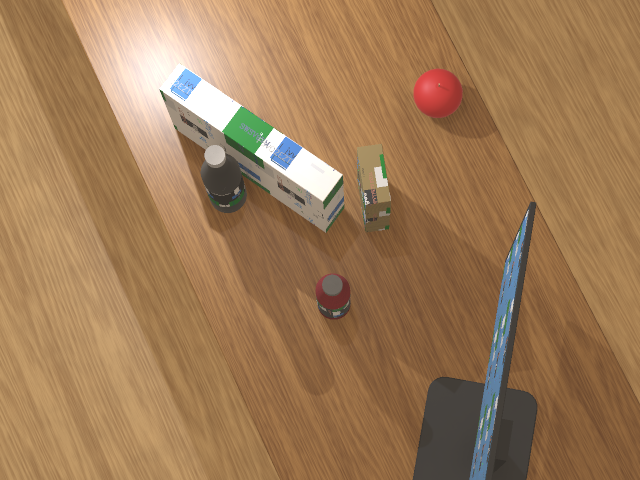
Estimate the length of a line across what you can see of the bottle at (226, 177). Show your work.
True span ≈ 5.7 cm
Opposite edges: (204, 185), (240, 173)
Span in pixels = √((240 - 204)² + (185 - 173)²) = 38 px
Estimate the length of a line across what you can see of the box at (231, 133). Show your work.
True span ≈ 34.5 cm
Opposite edges: (162, 85), (342, 209)
Span in pixels = √((342 - 162)² + (209 - 85)²) = 219 px
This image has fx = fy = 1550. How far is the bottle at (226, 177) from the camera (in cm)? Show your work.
Depth = focal length · true span / span in pixels = 1550 · 5.7 / 38 = 232.5 cm
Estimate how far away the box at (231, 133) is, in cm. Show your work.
Depth = focal length · true span / span in pixels = 1550 · 34.5 / 219 = 244.2 cm
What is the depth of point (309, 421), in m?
2.38
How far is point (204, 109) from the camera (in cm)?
229.1
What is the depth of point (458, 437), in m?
2.36
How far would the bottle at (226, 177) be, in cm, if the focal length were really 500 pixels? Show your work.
Depth = focal length · true span / span in pixels = 500 · 5.7 / 38 = 75.0 cm
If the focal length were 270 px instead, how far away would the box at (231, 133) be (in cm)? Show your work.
Depth = focal length · true span / span in pixels = 270 · 34.5 / 219 = 42.5 cm
